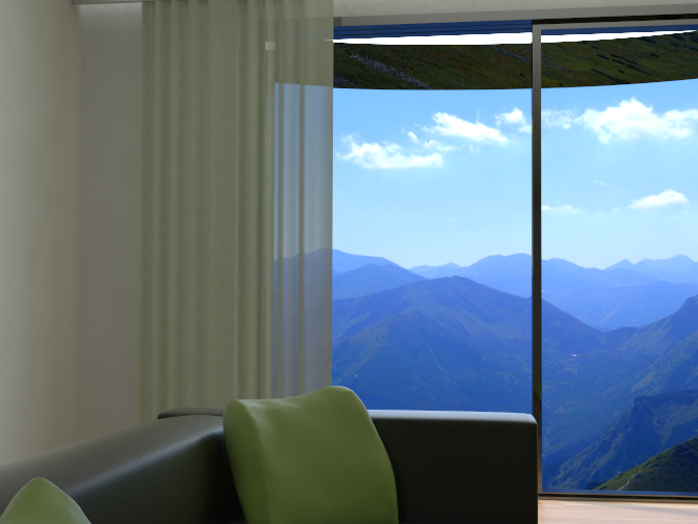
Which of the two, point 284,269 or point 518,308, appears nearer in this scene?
point 284,269

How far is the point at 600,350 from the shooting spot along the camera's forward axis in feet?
34.7

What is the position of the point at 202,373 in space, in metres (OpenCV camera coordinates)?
(-0.76, 0.58, 4.74)

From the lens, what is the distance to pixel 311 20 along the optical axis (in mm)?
4758

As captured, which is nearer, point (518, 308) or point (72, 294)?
point (72, 294)

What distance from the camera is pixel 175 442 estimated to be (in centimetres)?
190

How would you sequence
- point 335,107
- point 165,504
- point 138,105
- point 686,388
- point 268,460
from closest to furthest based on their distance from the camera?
point 165,504, point 268,460, point 138,105, point 686,388, point 335,107

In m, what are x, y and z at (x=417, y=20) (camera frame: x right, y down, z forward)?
(0.35, -1.25, 4.82)

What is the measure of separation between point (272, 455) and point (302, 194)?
2717mm

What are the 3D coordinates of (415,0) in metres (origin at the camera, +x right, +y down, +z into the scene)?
(0.35, -1.35, 4.84)

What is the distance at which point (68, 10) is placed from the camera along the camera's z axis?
4.89 m

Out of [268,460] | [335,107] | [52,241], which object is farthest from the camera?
[335,107]

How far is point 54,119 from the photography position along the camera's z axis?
4703 millimetres

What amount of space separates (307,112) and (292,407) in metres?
2.70

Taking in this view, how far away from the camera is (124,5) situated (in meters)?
5.04

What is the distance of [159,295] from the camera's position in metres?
4.77

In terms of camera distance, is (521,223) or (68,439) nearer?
(68,439)

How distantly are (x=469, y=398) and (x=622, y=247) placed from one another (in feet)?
8.12

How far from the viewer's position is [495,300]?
1079 cm

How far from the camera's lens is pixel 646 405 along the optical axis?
10.4 meters

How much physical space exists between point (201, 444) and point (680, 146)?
375 inches

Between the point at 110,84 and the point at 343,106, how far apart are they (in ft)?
20.1

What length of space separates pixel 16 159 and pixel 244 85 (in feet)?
3.97
